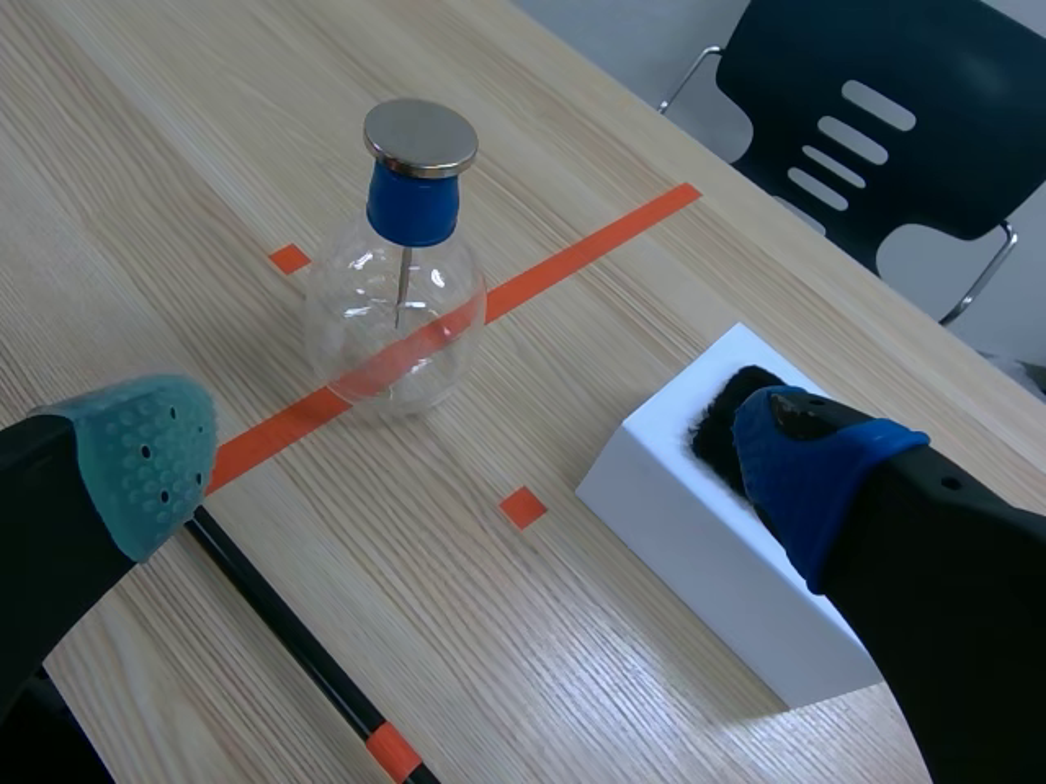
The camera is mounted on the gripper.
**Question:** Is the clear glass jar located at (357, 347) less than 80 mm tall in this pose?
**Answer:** No

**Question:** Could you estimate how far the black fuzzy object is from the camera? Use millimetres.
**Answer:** 306 mm

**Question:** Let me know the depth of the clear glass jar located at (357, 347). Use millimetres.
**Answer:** 310 mm

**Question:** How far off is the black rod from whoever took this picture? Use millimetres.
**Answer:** 270 mm

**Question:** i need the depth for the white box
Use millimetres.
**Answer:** 303 mm

